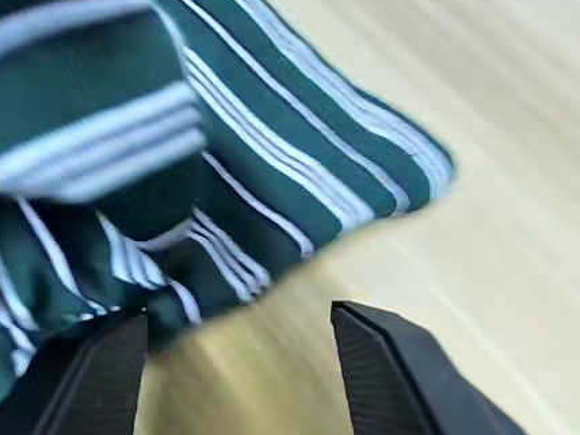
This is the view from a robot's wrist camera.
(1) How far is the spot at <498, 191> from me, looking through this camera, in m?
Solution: About 0.15 meters.
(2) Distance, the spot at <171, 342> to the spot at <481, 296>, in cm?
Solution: Estimated: 10 centimeters.
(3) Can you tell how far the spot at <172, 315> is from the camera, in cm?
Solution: 10 centimeters or so.
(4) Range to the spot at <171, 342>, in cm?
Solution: Around 10 centimeters.
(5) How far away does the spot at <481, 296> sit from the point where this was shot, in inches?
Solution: Roughly 5 inches.
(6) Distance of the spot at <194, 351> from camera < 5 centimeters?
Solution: no
